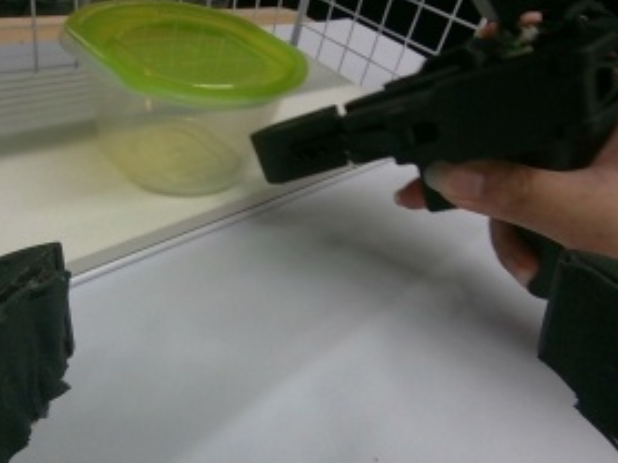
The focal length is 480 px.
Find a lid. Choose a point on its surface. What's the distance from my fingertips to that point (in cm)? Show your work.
Where the fingertips would meet: pixel (301, 279), depth ≈ 11.4 cm
Lid: pixel (190, 54), depth ≈ 23.3 cm
Forward = object depth − fingertip depth = 23.3 − 11.4 = 11.9 cm
Right of the fingertips ≈ -4.4 cm
Down from the fingertips ≈ -10.1 cm
Straight-line distance = √(forward² + right² + down²) = √(11.9² + (-4.4)² + (-10.1)²) = 16.2 cm
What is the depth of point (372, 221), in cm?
28.4
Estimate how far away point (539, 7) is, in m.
0.16
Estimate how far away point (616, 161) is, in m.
0.16
